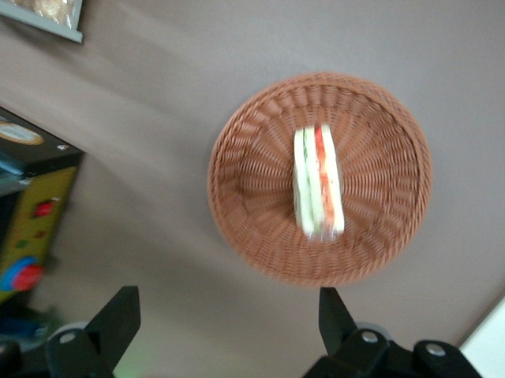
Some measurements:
Q: Left/right offset of the sandwich with respect to the end effector? I need it in inches. Positive means right.
A: +3.4
Q: How far should the fingers shift up or down, in the wrist frame, to be in line with the sandwich? I need it in inches. Count up as positive.
A: +1.3
Q: Along the approach direction, how far must the gripper still advance to reach the sandwich? I need it in inches.
A: 8.2
